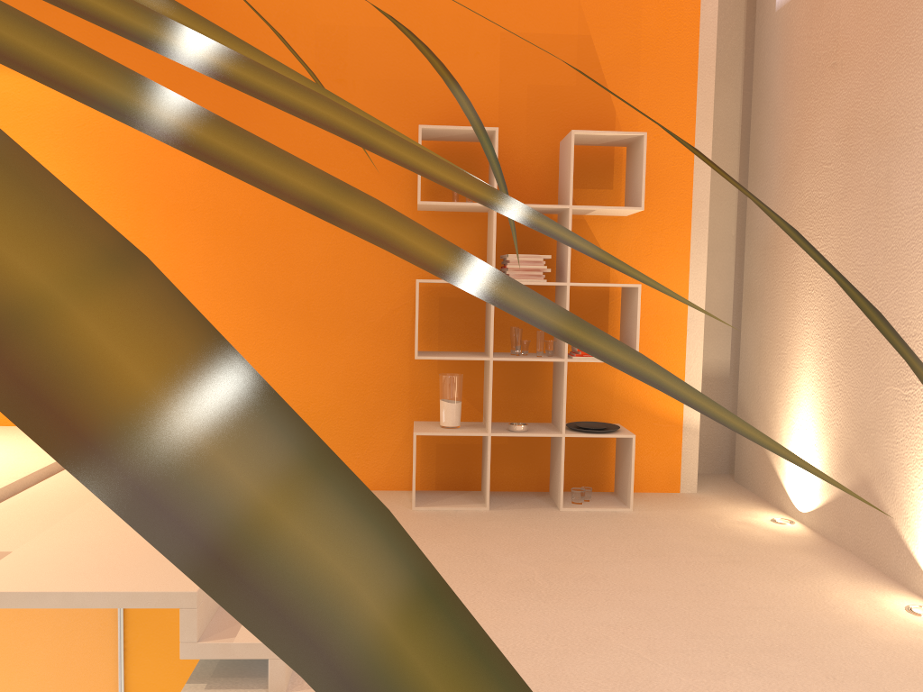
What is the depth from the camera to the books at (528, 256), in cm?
430.4
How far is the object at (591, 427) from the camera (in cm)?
439.3
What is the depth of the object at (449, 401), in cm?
434.9
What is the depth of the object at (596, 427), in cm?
439.1
